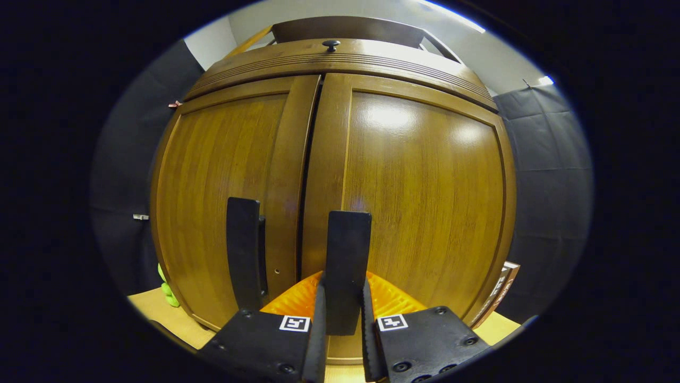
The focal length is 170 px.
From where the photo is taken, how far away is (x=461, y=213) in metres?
0.15

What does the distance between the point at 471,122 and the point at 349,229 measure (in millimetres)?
221

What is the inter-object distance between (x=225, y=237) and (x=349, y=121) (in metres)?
0.19

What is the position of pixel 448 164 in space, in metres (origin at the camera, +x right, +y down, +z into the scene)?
(0.115, -0.038, 0.153)

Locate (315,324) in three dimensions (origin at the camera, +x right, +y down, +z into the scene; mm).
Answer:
(-13, 75, 63)

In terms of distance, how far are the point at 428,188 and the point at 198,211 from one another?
25.7 centimetres

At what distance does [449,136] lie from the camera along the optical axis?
15.5cm

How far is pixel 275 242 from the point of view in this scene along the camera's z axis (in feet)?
0.49

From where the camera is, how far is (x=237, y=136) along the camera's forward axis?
0.16 meters

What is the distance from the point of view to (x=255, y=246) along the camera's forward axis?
0.12 m

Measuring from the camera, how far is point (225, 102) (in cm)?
16.1

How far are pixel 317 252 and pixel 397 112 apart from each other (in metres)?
0.18

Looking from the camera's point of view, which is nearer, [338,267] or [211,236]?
[338,267]

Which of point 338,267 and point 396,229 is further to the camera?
point 396,229

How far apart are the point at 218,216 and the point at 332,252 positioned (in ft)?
0.45

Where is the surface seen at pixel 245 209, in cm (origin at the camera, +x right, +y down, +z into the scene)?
(-7.3, 1.2, 11.6)

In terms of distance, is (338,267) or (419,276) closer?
(338,267)

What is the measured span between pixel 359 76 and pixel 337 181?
0.15m

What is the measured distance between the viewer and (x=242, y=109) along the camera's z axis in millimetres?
160

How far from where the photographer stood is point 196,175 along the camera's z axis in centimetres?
15.3

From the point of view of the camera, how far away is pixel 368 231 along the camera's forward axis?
4.28 inches
